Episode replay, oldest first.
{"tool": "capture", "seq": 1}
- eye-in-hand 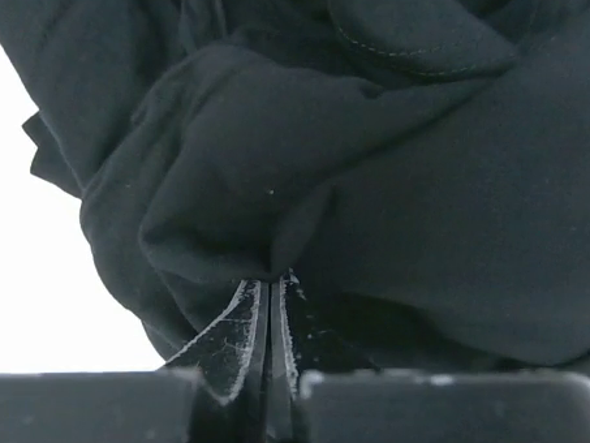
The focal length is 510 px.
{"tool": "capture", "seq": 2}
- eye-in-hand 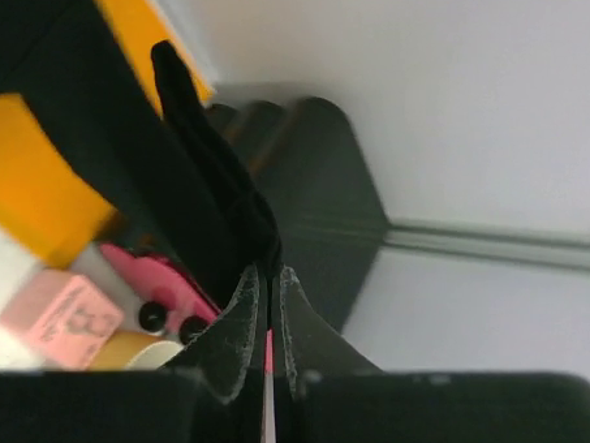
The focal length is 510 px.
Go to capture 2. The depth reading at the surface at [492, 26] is 0.351 m.
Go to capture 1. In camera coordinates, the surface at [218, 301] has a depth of 0.143 m.
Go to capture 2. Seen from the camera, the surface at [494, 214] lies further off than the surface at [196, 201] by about 0.337 m.
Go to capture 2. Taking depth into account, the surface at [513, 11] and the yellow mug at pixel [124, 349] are 0.377 m apart.
